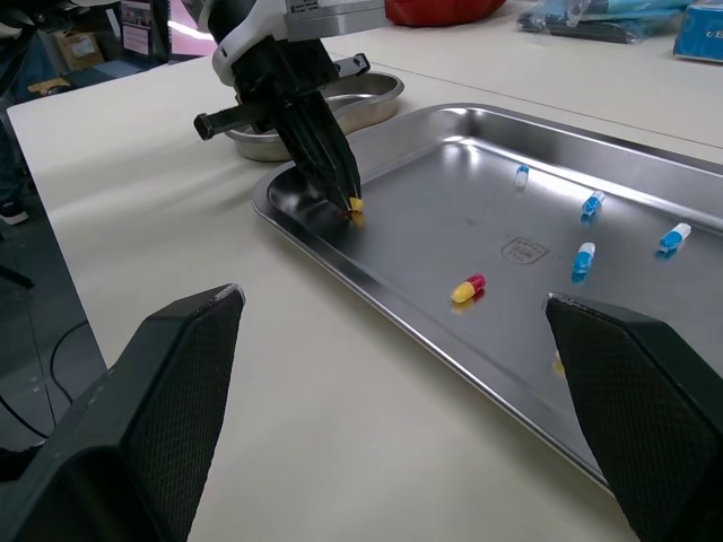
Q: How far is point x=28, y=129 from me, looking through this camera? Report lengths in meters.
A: 0.523 m
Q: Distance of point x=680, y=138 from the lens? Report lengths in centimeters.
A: 34.1 cm
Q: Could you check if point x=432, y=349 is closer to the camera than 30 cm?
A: yes
